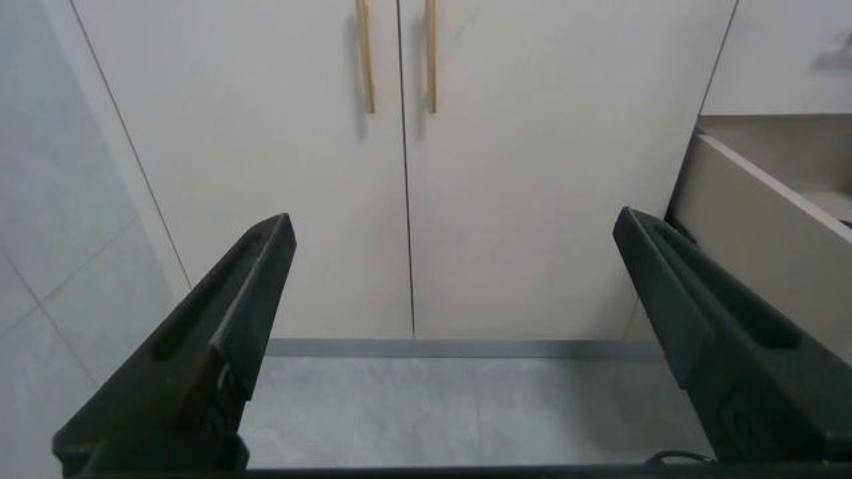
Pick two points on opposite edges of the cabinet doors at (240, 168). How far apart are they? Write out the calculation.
True size ≈ 39.4 cm
Opposite edges: (144, 173), (403, 161)
Size in the image = √((403 − 144)² + (173 − 161)²) = 259 px
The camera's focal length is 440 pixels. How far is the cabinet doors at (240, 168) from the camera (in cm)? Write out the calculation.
Distance = focal length × true size / size in the image = 440 × 39.4 / 259 = 66.9 cm
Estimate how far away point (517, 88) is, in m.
0.579
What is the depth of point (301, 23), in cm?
53.4
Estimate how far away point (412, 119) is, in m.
0.605
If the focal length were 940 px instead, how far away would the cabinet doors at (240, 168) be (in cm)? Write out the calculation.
Distance = focal length × true size / size in the image = 940 × 39.4 / 259 = 143.0 cm
